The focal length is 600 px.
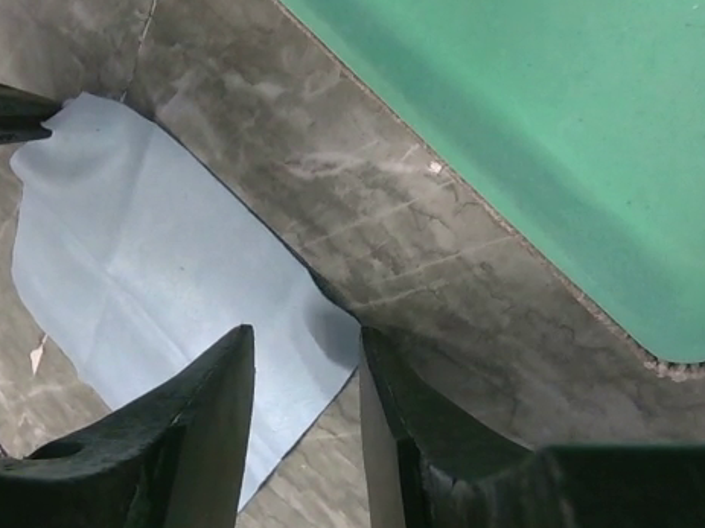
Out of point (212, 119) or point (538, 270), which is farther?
point (212, 119)

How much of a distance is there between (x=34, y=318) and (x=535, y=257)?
22.5cm

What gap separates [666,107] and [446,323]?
62 millimetres

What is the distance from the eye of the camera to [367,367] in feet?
0.413

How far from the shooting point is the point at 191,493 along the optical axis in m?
0.083

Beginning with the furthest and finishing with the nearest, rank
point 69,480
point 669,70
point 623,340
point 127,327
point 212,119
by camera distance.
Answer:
point 127,327 → point 212,119 → point 623,340 → point 669,70 → point 69,480

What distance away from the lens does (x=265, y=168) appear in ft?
0.492

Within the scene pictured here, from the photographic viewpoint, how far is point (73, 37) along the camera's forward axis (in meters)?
0.173

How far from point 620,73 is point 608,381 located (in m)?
0.059

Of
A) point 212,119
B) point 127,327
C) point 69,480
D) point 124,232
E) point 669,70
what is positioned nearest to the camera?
point 69,480

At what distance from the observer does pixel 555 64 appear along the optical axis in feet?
0.337

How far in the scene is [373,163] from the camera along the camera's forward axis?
0.132 metres

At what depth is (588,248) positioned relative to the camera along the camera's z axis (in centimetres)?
10.3

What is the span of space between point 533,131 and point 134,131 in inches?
4.60

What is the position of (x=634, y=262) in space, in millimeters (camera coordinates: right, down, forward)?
(48, 0, 104)

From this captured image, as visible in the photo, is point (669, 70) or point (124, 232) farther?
point (124, 232)

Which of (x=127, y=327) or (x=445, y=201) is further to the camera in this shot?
(x=127, y=327)

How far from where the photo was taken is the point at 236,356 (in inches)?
4.76

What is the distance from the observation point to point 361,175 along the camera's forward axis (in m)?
0.135

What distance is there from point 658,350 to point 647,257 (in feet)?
0.055

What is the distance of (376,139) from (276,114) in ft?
0.091

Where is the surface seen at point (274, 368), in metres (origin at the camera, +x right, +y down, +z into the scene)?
(-0.023, 0.031, 0.176)

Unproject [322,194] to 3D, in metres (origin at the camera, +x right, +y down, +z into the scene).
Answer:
(-0.007, -0.017, 0.143)
